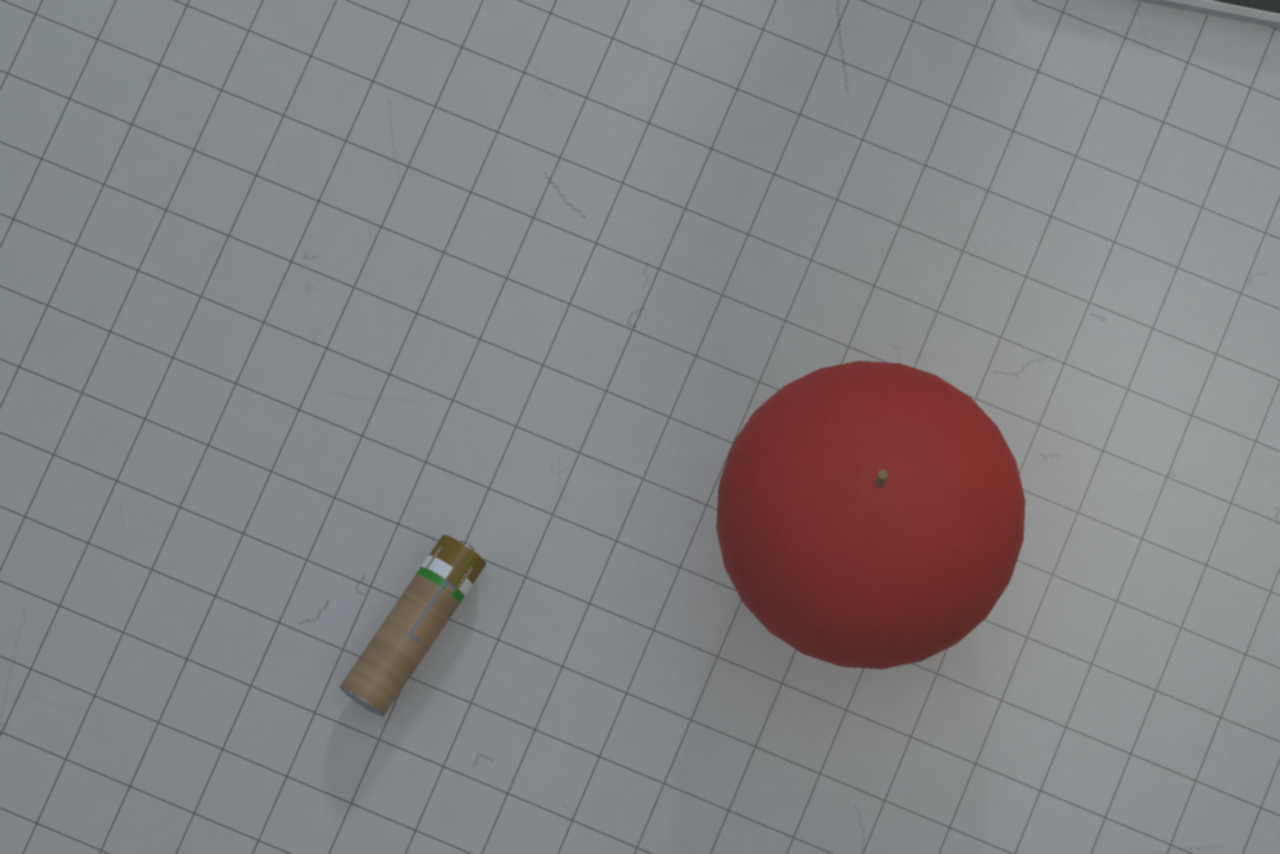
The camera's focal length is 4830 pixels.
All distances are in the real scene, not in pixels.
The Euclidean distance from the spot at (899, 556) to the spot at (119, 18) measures 0.9 ft.
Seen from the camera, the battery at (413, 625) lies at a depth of 4.2 ft.
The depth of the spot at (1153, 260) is 4.4 ft.
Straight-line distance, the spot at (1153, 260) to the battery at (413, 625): 0.7 ft.
